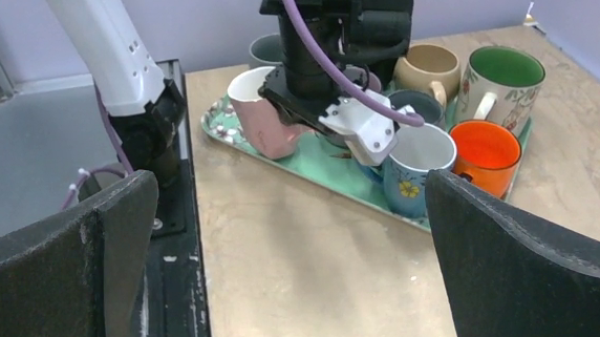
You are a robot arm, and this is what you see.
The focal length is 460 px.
How far is the yellow flower beyond where the jaws currently end, along the gripper axis? (Unit: centimetres)
19.0 centimeters.
To center the gripper on the yellow flower, go left or right?
Right.
